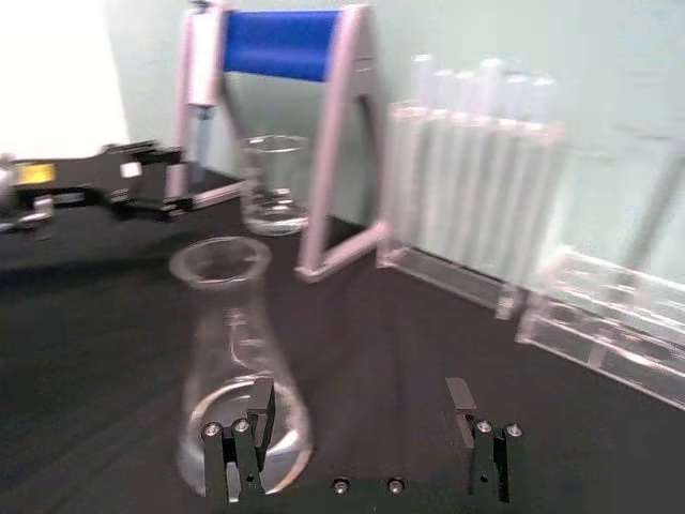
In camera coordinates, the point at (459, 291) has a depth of 45.1 centimeters.
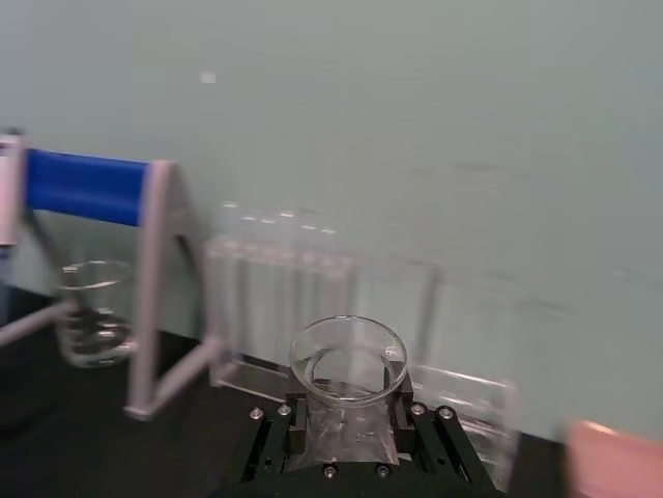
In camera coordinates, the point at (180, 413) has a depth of 45.1 centimeters.
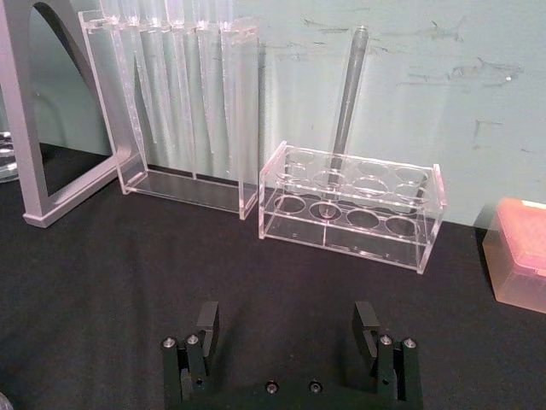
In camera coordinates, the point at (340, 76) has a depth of 31.8 centimeters.
